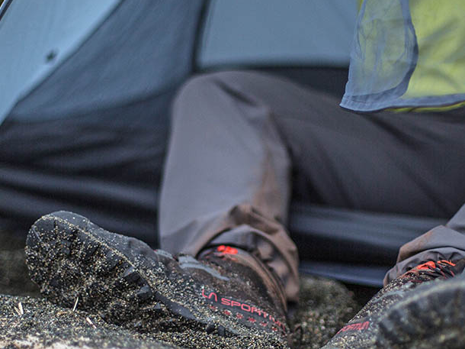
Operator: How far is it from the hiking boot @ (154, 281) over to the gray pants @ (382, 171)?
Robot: Approximately 0.401 metres.
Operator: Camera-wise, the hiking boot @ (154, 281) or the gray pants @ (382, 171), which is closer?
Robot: The hiking boot.
